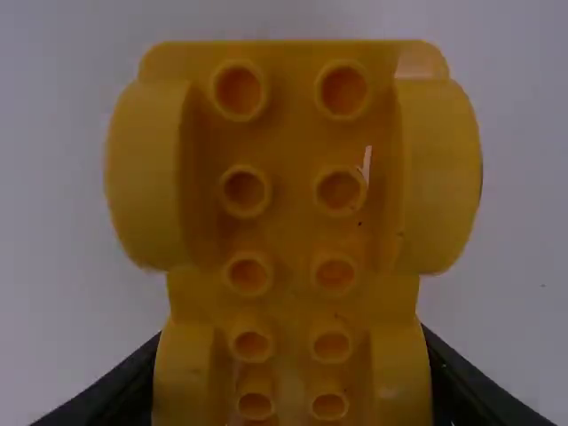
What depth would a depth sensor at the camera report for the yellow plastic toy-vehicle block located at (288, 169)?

6.2 cm

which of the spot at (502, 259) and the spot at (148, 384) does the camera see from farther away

the spot at (502, 259)

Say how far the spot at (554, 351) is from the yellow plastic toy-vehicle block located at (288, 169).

15.2 cm

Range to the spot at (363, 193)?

6.0 cm

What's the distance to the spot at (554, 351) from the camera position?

14.3 cm

